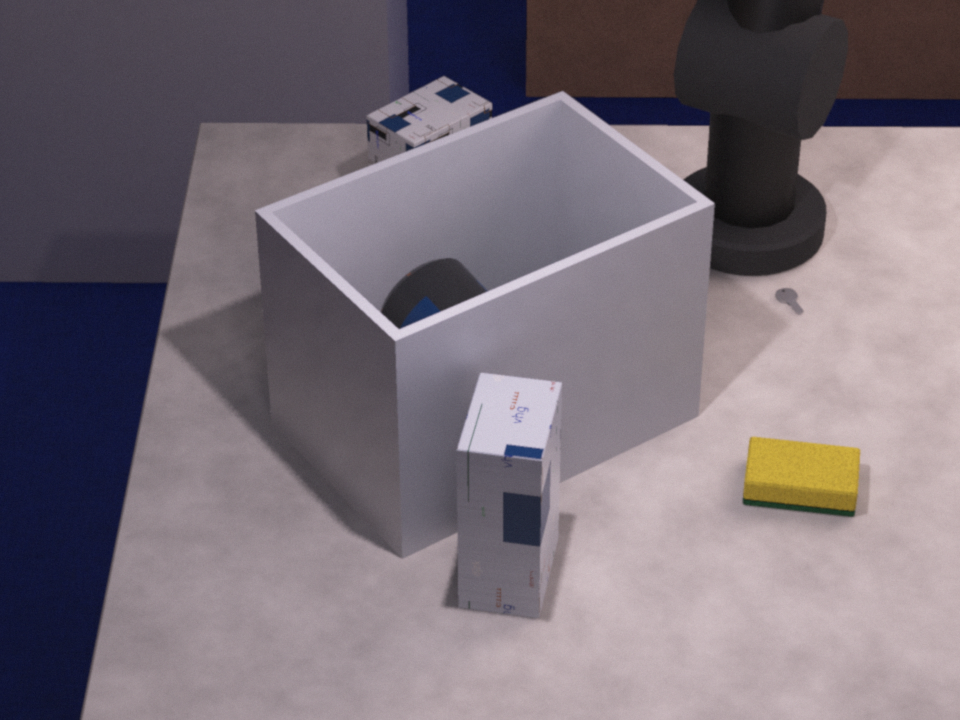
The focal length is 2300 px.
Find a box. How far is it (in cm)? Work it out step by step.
Position in the image: (508, 494)
Edge pixels: (504, 612), (510, 376)
Size in pixels = √((510 − 504)² + (612 − 376)²) = 236 px
Physical size ≈ 18.4 cm
Distance = focal length × physical size / size in pixels = 2300 × 18.4 / 236 = 179.3 cm
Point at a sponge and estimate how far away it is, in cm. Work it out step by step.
Position in the image: (802, 476)
Edge pixels: (746, 470), (858, 482)
Size in pixels = √((858 − 746)² + (482 − 470)²) = 113 px
Physical size ≈ 9.0 cm
Distance = focal length × physical size / size in pixels = 2300 × 9.0 / 113 = 183.2 cm
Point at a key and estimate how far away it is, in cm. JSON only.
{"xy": [789, 299], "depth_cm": 206.6}
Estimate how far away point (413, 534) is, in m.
1.80
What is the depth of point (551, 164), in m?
1.96
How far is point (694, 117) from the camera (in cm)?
372.7
